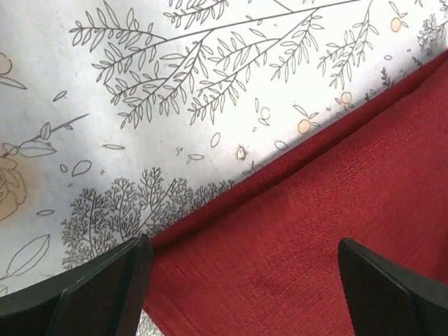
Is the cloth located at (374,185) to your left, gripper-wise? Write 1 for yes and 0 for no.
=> 0
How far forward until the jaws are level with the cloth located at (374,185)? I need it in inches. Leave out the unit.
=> 2.7
